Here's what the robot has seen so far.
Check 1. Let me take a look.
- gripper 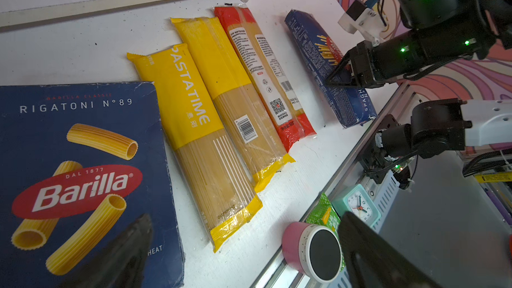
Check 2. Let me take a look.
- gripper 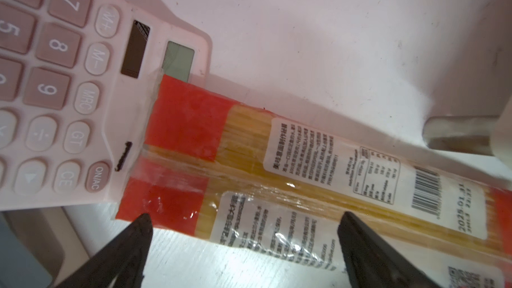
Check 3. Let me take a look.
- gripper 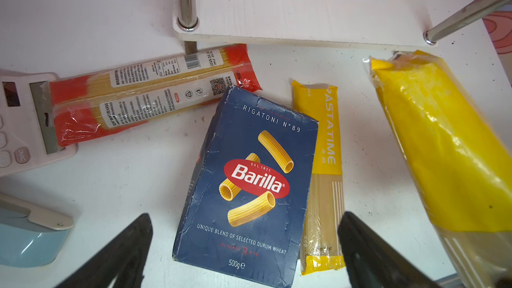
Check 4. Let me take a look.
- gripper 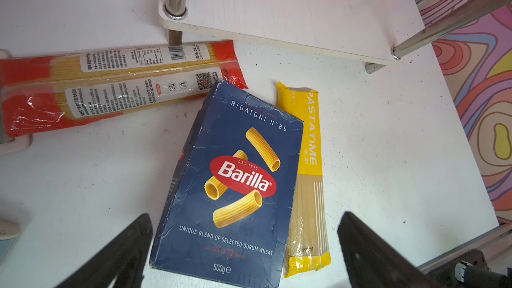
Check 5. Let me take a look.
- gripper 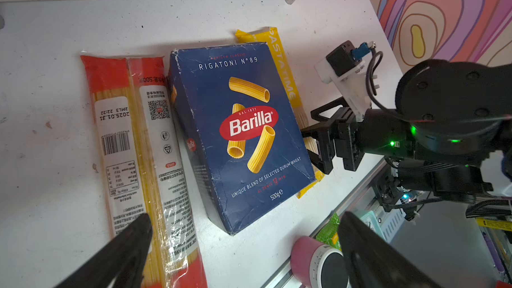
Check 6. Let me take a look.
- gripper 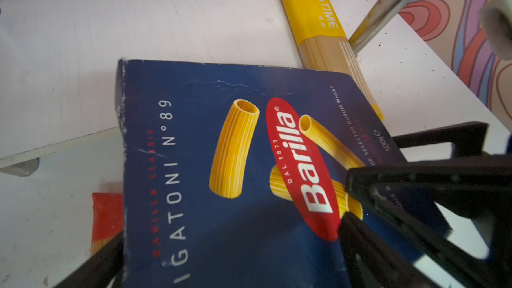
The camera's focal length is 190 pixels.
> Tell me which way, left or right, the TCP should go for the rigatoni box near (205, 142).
My answer: left.
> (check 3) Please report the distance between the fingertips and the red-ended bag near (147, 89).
It's 24.0 centimetres.
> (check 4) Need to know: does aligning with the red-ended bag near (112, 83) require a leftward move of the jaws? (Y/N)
Y
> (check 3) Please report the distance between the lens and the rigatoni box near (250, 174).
That's 23.3 centimetres.
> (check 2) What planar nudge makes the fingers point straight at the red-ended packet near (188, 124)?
Go 3.5 centimetres to the left and 2.9 centimetres up.
